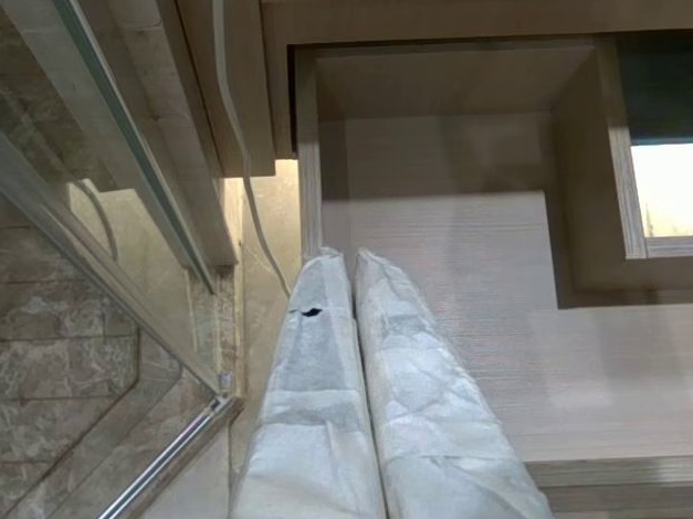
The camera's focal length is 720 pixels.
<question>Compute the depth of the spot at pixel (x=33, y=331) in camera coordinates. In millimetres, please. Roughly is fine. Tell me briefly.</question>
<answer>The range from the camera to the spot at pixel (x=33, y=331) is 862 mm.</answer>
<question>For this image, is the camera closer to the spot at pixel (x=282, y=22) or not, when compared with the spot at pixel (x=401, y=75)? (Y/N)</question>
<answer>Y</answer>
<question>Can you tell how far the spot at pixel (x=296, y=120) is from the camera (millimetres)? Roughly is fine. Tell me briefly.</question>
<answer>The spot at pixel (x=296, y=120) sits 666 mm from the camera.</answer>
